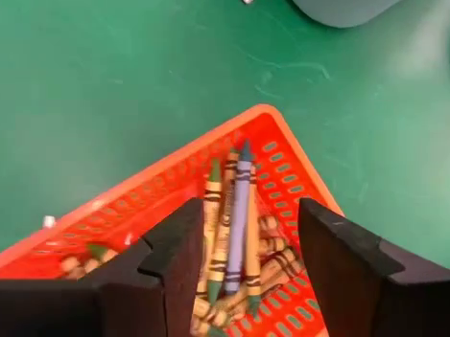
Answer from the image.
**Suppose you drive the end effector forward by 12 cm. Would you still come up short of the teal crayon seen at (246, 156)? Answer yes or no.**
no

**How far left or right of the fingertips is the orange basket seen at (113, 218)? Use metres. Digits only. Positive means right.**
-0.071

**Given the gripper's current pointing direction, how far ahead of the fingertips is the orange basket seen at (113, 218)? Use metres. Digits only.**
0.048

